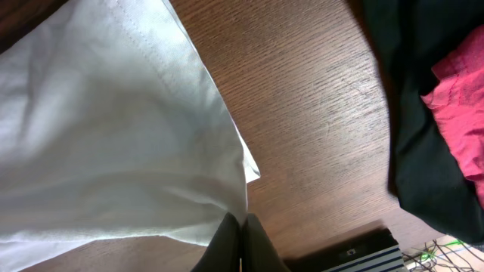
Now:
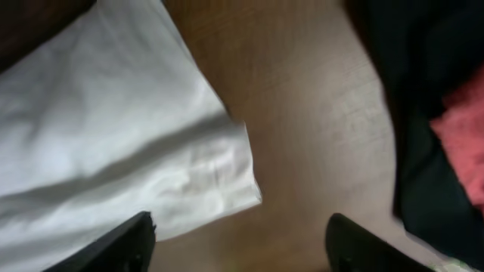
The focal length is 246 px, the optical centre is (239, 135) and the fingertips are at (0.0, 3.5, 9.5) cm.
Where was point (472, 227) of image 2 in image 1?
[465, 201]
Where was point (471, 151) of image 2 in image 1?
[463, 122]
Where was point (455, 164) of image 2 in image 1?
[447, 135]
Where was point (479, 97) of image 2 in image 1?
[468, 64]
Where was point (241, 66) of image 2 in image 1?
[236, 40]
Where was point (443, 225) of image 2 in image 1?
[437, 200]
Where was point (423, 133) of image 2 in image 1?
[416, 107]
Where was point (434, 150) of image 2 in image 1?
[426, 125]
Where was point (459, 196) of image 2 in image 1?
[452, 170]
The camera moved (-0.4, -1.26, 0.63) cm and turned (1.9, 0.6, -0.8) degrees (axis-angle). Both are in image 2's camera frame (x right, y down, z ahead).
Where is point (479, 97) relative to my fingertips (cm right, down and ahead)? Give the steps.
Same point in image 1: (468, 64)
Lens distortion: small
Corrected for the turn = (468, 64) rotated by (-1.9, -0.6, 0.8) degrees = (462, 77)
Disparity in y = 77 - 97 = -20 px
Pixels from centre = 77 - 135 = -58 px
Depth = (focal length * move down - pixels from centre * move ahead) / disparity = (246 * (-1.26) - (-58) * 0.63) / (-20) = (-309.96 - (-36.54)) / (-20) = -273.42 / (-20) = 13.7 cm
Right of the camera = (x - centre x) * depth / focal length = (479 - 239) * 13.7 / 246 = 13.4 cm
Down from the camera = (y - centre y) * depth / focal length = (97 - 135) * 13.7 / 246 = -2.1 cm
Offset = (right, down, depth) - fingertips = (13.4, -2.1, 13.7) - (0.0, 3.5, 9.5) = (13.4, -5.6, 4.2) cm
Between the fingers? no
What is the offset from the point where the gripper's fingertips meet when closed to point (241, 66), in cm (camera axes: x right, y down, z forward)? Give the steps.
Same point in image 1: (236, 40)
Lens distortion: small
Corrected for the turn = (236, 40) rotated by (-1.9, -0.6, 0.8) degrees = (235, 49)
Disparity in y = 49 - 66 = -17 px
Pixels from centre = 49 - 135 = -86 px
Depth = (focal length * move down - pixels from centre * move ahead) / disparity = (246 * (-1.26) - (-86) * 0.63) / (-17) = (-309.96 - (-54.18)) / (-17) = -255.78 / (-17) = 15.0 cm
Right of the camera = (x - centre x) * depth / focal length = (241 - 239) * 15.0 / 246 = 0.1 cm
Down from the camera = (y - centre y) * depth / focal length = (66 - 135) * 15.0 / 246 = -4.2 cm
Offset = (right, down, depth) - fingertips = (0.1, -4.2, 15.0) - (0.0, 3.5, 9.5) = (0.1, -7.7, 5.5) cm
Between the fingers? no
